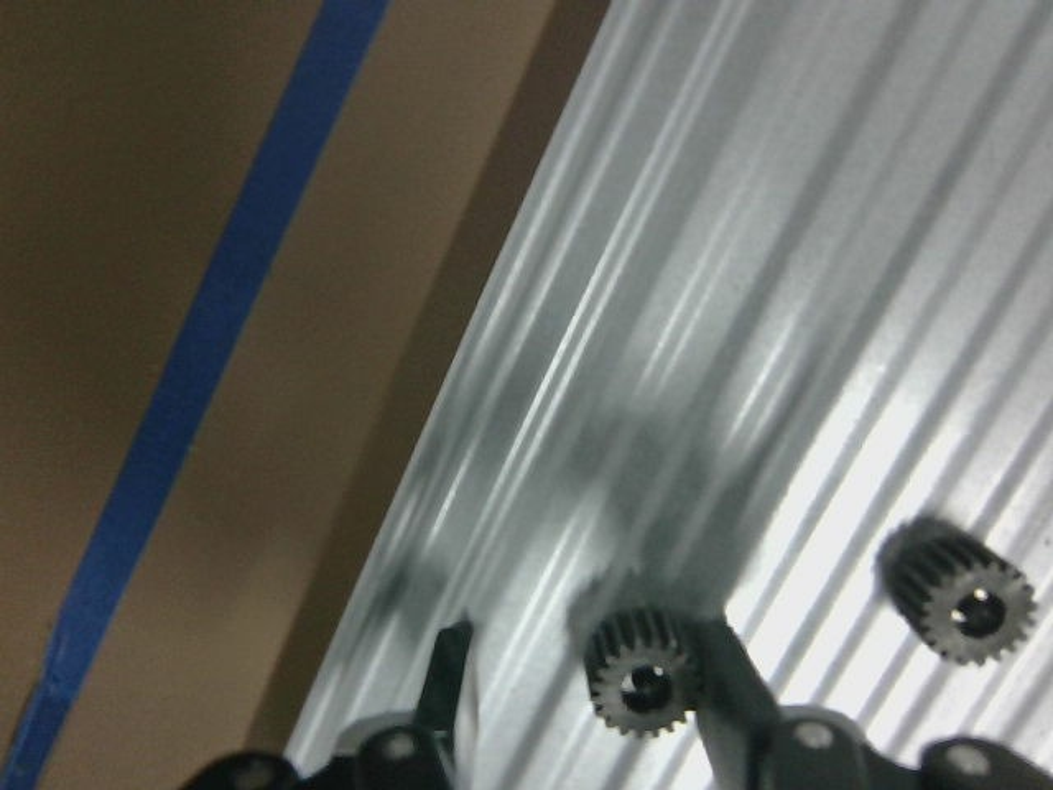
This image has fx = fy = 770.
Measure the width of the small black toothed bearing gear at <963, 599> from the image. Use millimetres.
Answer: 21 millimetres
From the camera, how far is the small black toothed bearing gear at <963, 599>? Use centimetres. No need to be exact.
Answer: 15 centimetres
